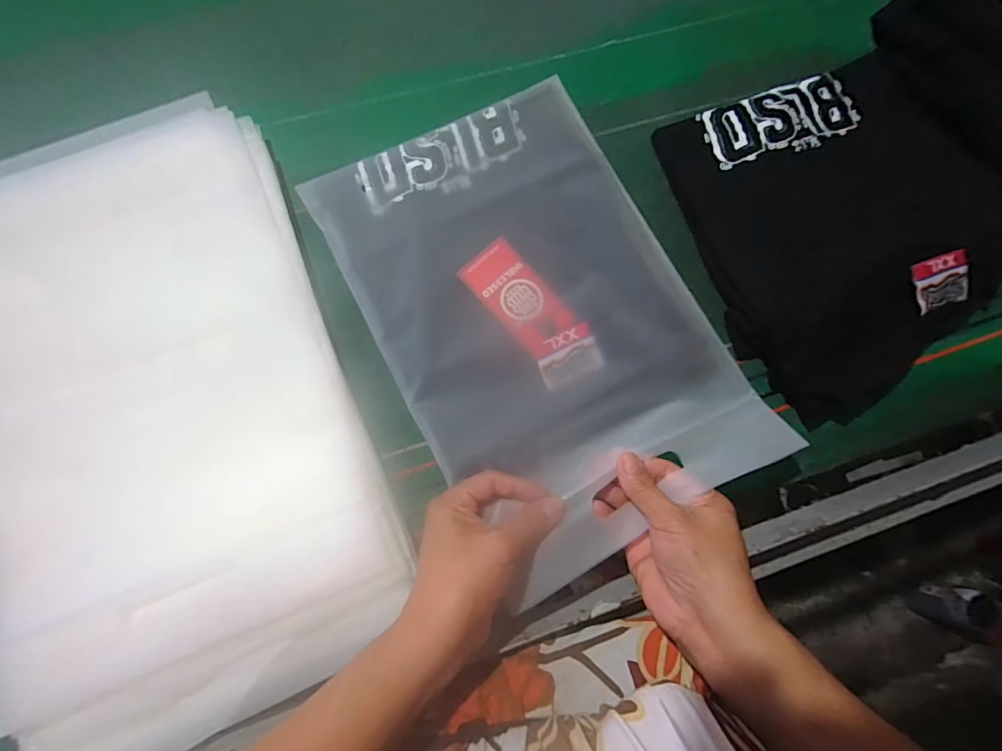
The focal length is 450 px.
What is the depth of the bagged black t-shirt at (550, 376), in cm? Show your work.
Endpoints: (420, 136), (633, 541)
Real size ≈ 35.7 cm
Size in pixels = sqrt((633 - 420)^2 + (541 - 136)^2) = 458 px
Depth = focal length * real size / size in pixels = 450 * 35.7 / 458 = 35.1 cm
